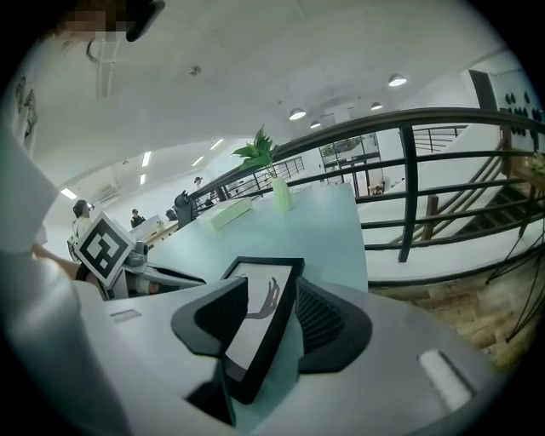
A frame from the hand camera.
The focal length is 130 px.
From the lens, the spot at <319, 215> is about 35 cm away.
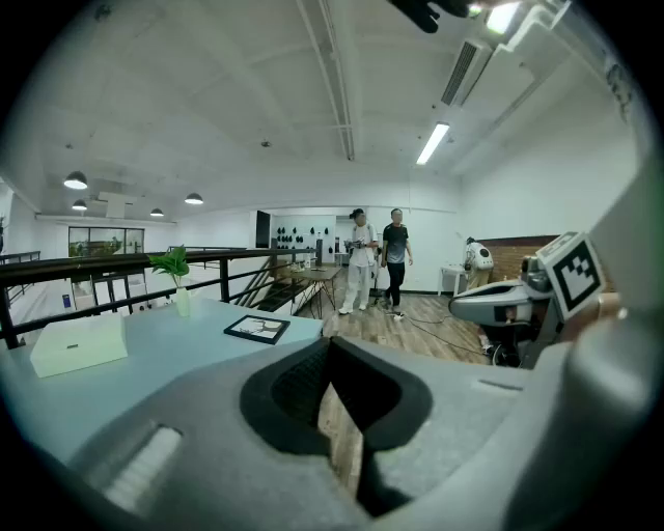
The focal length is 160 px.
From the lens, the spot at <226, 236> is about 479 cm away.
